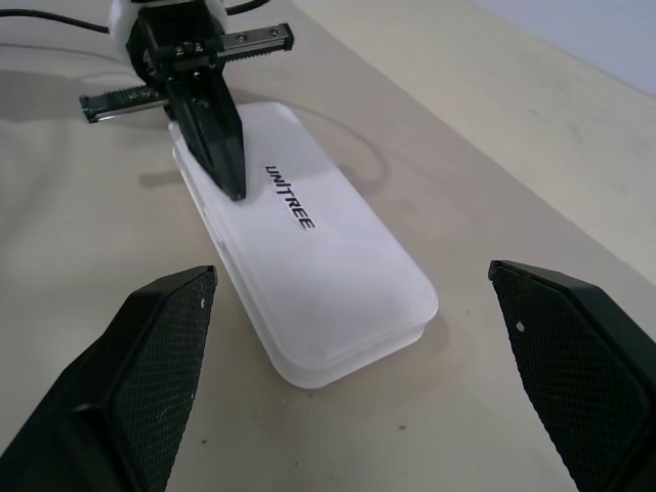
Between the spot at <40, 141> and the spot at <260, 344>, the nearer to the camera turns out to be the spot at <260, 344>.
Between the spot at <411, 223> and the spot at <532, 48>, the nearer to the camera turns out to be the spot at <411, 223>.
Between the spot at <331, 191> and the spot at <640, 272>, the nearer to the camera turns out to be the spot at <331, 191>.
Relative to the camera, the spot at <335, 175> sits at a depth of 254 millimetres.
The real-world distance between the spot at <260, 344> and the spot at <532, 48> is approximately 567 millimetres.
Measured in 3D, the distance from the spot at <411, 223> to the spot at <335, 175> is 59 millimetres.
